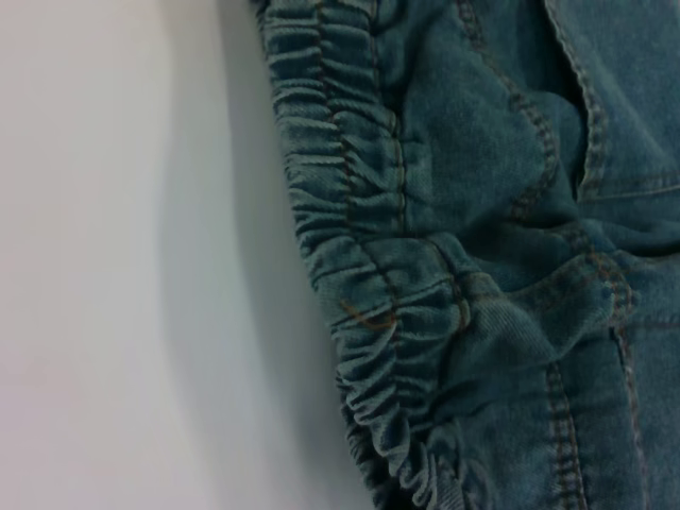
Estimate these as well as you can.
What is the direct line distance between the waistband at (351, 214) and the point at (317, 130) in centimetres? -> 2.9 centimeters
What is the direct line distance between the point at (45, 289) and the point at (235, 67) in centimetres? -> 8.9 centimeters
What is the direct line distance between the point at (18, 222) and the point at (145, 489) in centimetres? -> 7.7 centimeters
What is the direct line distance between the point at (678, 398) and the point at (507, 60) in centimetres? -> 14.4 centimeters
What is the depth value of the point at (317, 130) in centimetres? -> 20.7 centimeters
How far does the waistband at (351, 214) lie from the point of view of this shot in centimetres? -> 20.4 centimeters
I'd like the distance from the camera to the point at (507, 60). Use centimetres. -> 25.3 centimeters
